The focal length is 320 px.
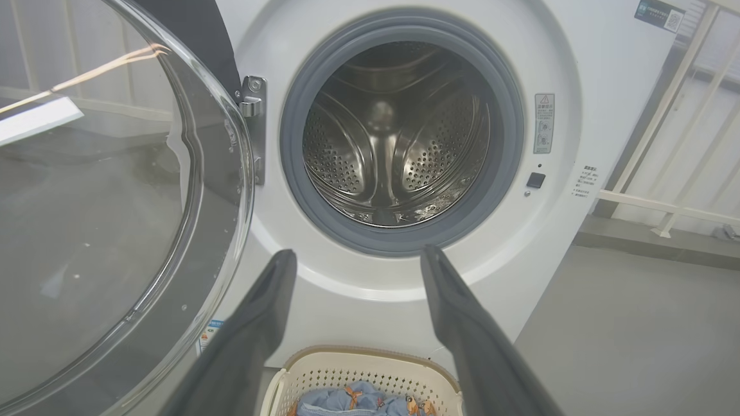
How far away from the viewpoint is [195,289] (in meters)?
0.300

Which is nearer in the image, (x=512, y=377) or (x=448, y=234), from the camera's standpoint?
(x=512, y=377)

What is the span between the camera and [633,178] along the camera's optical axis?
126.3 centimetres

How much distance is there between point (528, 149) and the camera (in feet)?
1.383

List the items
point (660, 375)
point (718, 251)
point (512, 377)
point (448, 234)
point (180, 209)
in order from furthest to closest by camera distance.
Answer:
point (718, 251), point (660, 375), point (448, 234), point (180, 209), point (512, 377)

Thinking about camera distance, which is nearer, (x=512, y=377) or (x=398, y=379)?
(x=512, y=377)

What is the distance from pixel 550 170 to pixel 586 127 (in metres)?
0.070

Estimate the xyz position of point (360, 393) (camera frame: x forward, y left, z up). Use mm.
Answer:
(523, 16, -302)

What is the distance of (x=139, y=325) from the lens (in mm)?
280

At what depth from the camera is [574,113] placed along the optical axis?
0.390 m

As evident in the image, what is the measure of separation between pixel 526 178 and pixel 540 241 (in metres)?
0.101

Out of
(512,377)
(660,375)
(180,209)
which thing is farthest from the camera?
(660,375)

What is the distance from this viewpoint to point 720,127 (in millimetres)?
1114

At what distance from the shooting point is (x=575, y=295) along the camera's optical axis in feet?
3.264

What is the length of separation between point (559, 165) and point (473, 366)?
0.443 meters

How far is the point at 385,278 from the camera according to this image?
1.700 feet

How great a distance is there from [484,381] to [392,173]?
2.269ft

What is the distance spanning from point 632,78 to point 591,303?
83.7 cm

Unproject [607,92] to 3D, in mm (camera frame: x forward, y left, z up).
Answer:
(373, -288, 139)

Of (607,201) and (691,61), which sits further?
(607,201)

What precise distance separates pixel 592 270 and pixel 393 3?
1204 mm

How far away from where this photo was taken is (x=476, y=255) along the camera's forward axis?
0.501 m

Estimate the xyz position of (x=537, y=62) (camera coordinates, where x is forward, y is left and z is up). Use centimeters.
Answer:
(36.6, -19.8, 17.2)
